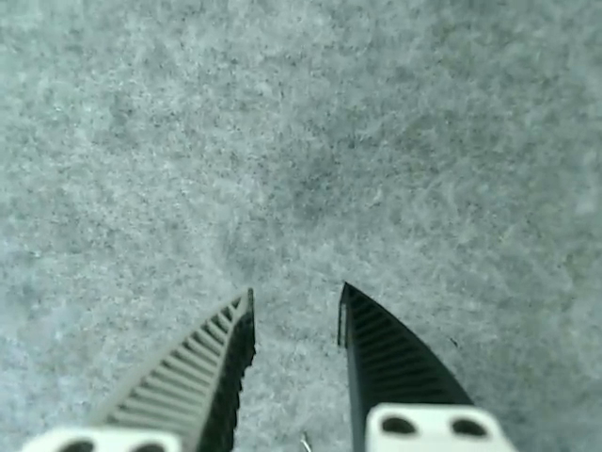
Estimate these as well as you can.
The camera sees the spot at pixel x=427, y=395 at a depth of 0.08 meters.
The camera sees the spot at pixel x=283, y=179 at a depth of 0.16 meters.
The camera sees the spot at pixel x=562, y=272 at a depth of 0.17 meters.
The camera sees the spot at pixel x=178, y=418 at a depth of 0.08 meters.
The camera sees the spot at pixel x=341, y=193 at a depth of 0.16 meters.
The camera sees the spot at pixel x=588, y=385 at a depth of 0.18 meters.
